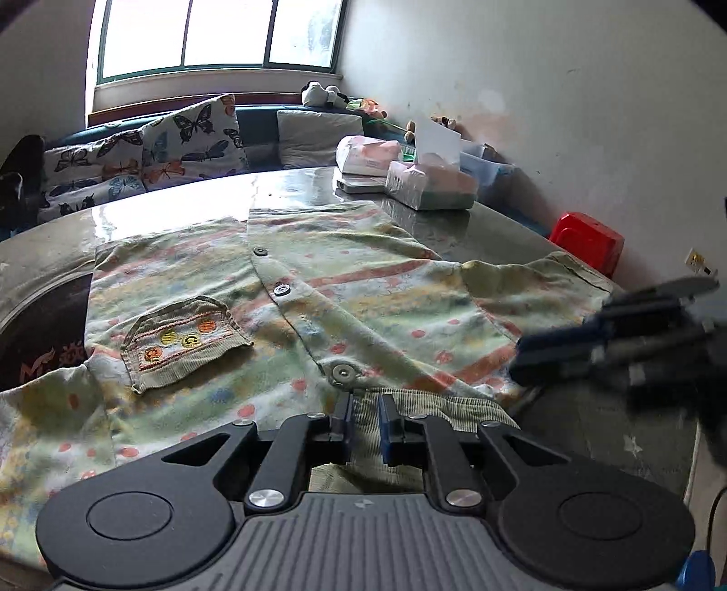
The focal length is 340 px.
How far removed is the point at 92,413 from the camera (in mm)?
140

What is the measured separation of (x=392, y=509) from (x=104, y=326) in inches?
9.76

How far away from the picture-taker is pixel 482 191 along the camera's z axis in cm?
161.2

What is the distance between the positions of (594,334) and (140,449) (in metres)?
0.252

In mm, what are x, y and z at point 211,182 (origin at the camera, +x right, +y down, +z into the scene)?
(-250, -224, 474)

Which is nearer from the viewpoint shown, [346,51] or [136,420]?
[136,420]

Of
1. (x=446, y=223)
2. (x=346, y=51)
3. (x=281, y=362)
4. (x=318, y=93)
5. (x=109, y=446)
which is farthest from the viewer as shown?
(x=346, y=51)

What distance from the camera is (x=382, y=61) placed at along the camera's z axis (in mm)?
2073

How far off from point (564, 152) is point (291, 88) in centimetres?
215.9

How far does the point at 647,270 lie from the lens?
1199 millimetres

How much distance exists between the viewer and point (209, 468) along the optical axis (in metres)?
0.065

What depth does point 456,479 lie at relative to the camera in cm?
6.7

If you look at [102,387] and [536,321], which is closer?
[102,387]

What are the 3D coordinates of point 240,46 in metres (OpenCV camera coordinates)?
(-1.012, -2.197, 1.902)

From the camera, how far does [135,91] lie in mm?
1539

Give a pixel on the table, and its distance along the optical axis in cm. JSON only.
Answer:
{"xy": [477, 227], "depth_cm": 46.1}

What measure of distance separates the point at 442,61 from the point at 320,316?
231.6cm

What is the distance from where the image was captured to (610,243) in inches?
42.53
